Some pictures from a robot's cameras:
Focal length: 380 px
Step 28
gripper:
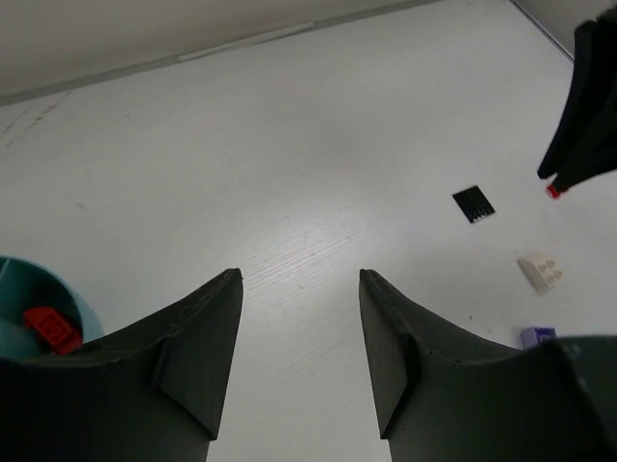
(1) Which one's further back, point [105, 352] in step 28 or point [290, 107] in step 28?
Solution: point [290, 107] in step 28
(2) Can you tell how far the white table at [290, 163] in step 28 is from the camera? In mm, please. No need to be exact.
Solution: 496
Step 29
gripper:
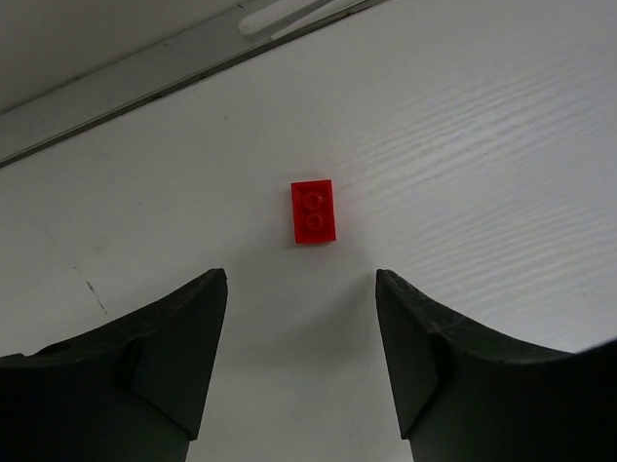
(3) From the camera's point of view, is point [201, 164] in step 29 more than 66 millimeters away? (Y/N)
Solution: Y
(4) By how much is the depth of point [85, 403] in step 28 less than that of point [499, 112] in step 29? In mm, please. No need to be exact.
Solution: 99
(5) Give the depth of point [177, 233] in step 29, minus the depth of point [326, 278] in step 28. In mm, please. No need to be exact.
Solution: -276
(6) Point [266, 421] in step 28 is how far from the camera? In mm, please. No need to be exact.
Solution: 361
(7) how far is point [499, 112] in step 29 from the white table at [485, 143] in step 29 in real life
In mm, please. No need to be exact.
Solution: 14
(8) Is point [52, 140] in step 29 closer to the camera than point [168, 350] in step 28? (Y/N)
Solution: N
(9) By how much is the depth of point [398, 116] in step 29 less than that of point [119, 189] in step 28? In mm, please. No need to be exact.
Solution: 276
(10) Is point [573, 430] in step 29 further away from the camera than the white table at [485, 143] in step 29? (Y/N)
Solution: N
